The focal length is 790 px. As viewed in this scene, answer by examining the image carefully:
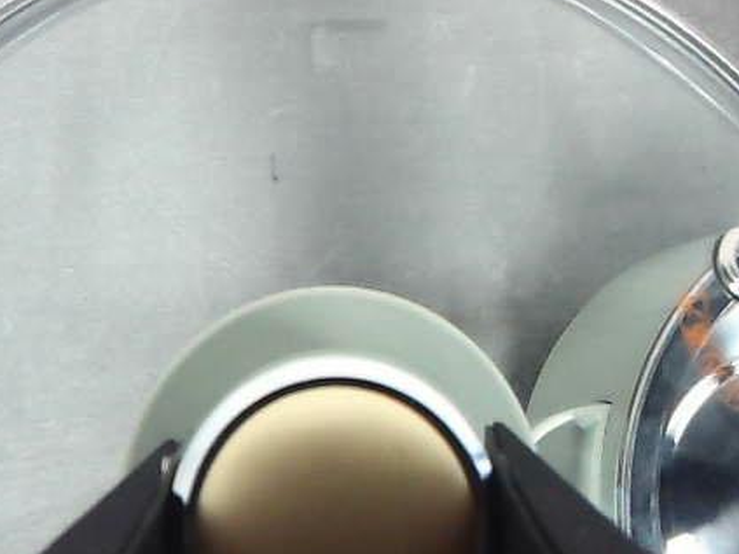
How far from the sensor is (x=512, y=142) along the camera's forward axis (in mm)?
435

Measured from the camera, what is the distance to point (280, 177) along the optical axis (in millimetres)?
422

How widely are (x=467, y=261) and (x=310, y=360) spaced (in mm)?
324

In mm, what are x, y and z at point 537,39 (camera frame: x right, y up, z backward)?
(94, 134, -447)

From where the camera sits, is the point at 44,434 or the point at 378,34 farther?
the point at 378,34

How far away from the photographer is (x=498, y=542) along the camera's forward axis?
0.100 m

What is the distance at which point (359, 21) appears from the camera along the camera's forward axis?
1.450 feet

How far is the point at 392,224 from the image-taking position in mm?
421

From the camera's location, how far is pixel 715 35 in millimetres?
454

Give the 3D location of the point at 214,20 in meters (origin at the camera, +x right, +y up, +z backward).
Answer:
(-0.086, 0.142, -0.436)

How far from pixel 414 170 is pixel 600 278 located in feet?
0.373

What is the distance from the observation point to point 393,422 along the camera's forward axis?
99 mm

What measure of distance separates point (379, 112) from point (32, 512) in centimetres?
26.9

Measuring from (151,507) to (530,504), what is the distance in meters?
0.043

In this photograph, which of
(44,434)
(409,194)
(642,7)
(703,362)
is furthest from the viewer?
(409,194)

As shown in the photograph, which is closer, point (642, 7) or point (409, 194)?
point (642, 7)

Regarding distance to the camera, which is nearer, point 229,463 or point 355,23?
point 229,463

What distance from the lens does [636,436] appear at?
0.886 feet

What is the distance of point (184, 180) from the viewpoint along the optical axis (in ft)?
1.370

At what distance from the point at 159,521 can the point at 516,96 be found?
1.262 ft

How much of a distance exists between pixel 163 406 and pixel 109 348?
29.7cm

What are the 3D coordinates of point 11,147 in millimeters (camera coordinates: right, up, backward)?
(-189, 68, -414)

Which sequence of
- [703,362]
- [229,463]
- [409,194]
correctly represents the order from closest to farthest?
[229,463]
[703,362]
[409,194]
